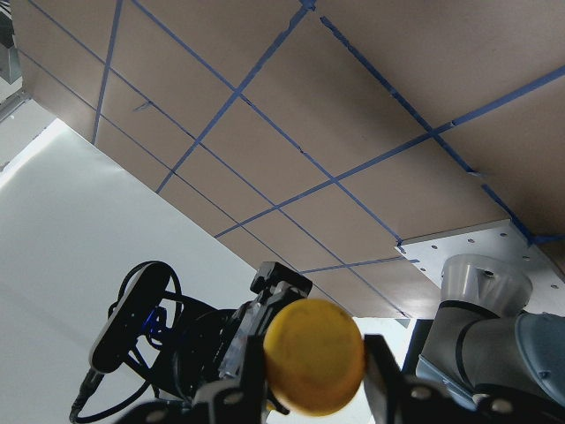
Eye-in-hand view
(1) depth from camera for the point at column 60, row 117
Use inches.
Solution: around 48.2 in
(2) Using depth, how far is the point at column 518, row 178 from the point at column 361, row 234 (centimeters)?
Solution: around 37.9 cm
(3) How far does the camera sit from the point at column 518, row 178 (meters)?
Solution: around 0.560 m
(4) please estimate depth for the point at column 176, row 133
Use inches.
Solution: around 37.2 in
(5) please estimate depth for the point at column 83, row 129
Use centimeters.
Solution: around 120.3 cm
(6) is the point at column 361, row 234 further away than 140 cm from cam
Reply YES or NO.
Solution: NO
